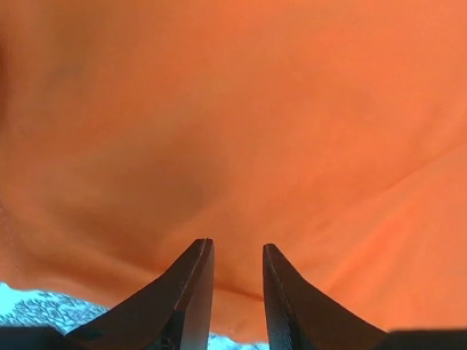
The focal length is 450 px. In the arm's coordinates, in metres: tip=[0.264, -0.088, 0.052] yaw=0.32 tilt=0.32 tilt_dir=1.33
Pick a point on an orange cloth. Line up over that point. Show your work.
Orange cloth: pixel (373, 95)
Spot straight below the gripper: (220, 190)
Offset right in the picture ≈ 0.057 m
Offset up in the picture ≈ 0.037 m
Picture right, in the arm's axes = (cos(yaw), sin(yaw)) = (cos(0.32), sin(0.32)) = (0.949, 0.315)
Picture up, in the arm's axes = (-sin(yaw), cos(yaw)) = (-0.315, 0.949)
Move = offset right × picture right + offset up × picture up = 0.057 × (0.949, 0.315) + 0.037 × (-0.315, 0.949) = (0.042, 0.053) m
New position = tip + move = (0.264, -0.088) + (0.042, 0.053) = (0.306, -0.035) m
Length of the move = √(0.042² + 0.053²) = 0.068 m
Lined up already (within 0.02 m)? 0.068 ≥ 0.02, so no
